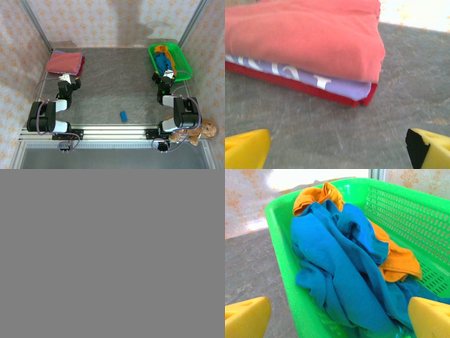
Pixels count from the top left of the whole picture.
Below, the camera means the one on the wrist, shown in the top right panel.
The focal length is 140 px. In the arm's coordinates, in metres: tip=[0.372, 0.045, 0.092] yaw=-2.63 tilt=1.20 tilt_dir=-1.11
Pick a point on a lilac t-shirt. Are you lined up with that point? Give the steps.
Lilac t-shirt: at (344, 88)
Going straight down, the gripper lands at: (329, 165)
Error right in the image ≈ 0.010 m
Error up in the image ≈ 0.065 m
Image right, in the arm's axes = (cos(yaw), sin(yaw)) = (cos(-2.63), sin(-2.63)) = (-0.872, -0.490)
Image up, in the arm's axes = (-sin(yaw), cos(yaw)) = (0.490, -0.872)
Move = error right × image right + error up × image up = 0.010 × (-0.872, -0.490) + 0.065 × (0.490, -0.872) = (0.023, -0.062) m
Target = tip + move = (0.372, 0.045) + (0.023, -0.062) = (0.395, -0.017) m
Length of the move = √(0.023² + (-0.062)²) = 0.066 m
Lined up (within 0.02 m)? 0.066 ≥ 0.02, so no
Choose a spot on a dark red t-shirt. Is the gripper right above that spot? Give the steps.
Dark red t-shirt: at (312, 91)
Going straight down, the gripper lands at: (329, 165)
Error right in the image ≈ -0.028 m
Error up in the image ≈ 0.090 m
Image right, in the arm's axes = (cos(yaw), sin(yaw)) = (cos(-2.63), sin(-2.63)) = (-0.872, -0.490)
Image up, in the arm's axes = (-sin(yaw), cos(yaw)) = (0.490, -0.872)
Move = error right × image right + error up × image up = -0.028 × (-0.872, -0.490) + 0.090 × (0.490, -0.872) = (0.069, -0.065) m
Target = tip + move = (0.372, 0.045) + (0.069, -0.065) = (0.441, -0.020) m
Length of the move = √(0.069² + (-0.065)²) = 0.095 m
Lined up (within 0.02 m)? 0.095 ≥ 0.02, so no
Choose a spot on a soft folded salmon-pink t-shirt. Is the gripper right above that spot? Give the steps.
Soft folded salmon-pink t-shirt: at (305, 38)
Going straight down, the gripper lands at: (329, 165)
Error right in the image ≈ -0.037 m
Error up in the image ≈ 0.106 m
Image right, in the arm's axes = (cos(yaw), sin(yaw)) = (cos(-2.63), sin(-2.63)) = (-0.872, -0.490)
Image up, in the arm's axes = (-sin(yaw), cos(yaw)) = (0.490, -0.872)
Move = error right × image right + error up × image up = -0.037 × (-0.872, -0.490) + 0.106 × (0.490, -0.872) = (0.084, -0.074) m
Target = tip + move = (0.372, 0.045) + (0.084, -0.074) = (0.456, -0.029) m
Length of the move = √(0.084² + (-0.074)²) = 0.112 m
Lined up (within 0.02 m)? 0.112 ≥ 0.02, so no
